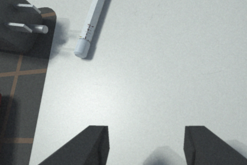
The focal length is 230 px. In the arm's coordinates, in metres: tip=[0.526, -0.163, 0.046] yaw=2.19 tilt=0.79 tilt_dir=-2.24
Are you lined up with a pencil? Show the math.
Pencil: at (92, 18)
Going straight down, the gripper lands at: (157, 142)
Gap right in the image ~ -0.037 m
Gap up in the image ~ 0.073 m
Image right, in the arm's axes = (cos(yaw), sin(yaw)) = (cos(2.19), sin(2.19)) = (-0.580, 0.814)
Image up, in the arm's axes = (-sin(yaw), cos(yaw)) = (-0.814, -0.580)
Move = gap right * image right + gap up * image up = -0.037 * (-0.580, 0.814) + 0.073 * (-0.814, -0.580) = (-0.038, -0.072) m
New position = tip + move = (0.526, -0.163) + (-0.038, -0.072) = (0.488, -0.235) m
Distance to move = sqrt((-0.038)**2 + (-0.072)**2) = 0.081 m
Lined up (within 0.02 m)? 0.081 >= 0.02, so no
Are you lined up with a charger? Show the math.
Charger: at (18, 16)
Going straight down, the gripper lands at: (157, 142)
Gap right in the image ~ -0.081 m
Gap up in the image ~ 0.075 m
Image right, in the arm's axes = (cos(yaw), sin(yaw)) = (cos(2.19), sin(2.19)) = (-0.580, 0.814)
Image up, in the arm's axes = (-sin(yaw), cos(yaw)) = (-0.814, -0.580)
Move = gap right * image right + gap up * image up = -0.081 * (-0.580, 0.814) + 0.075 * (-0.814, -0.580) = (-0.014, -0.109) m
New position = tip + move = (0.526, -0.163) + (-0.014, -0.109) = (0.512, -0.272) m
Distance to move = sqrt((-0.014)**2 + (-0.109)**2) = 0.110 m
Lined up (within 0.02 m)? 0.110 >= 0.02, so no
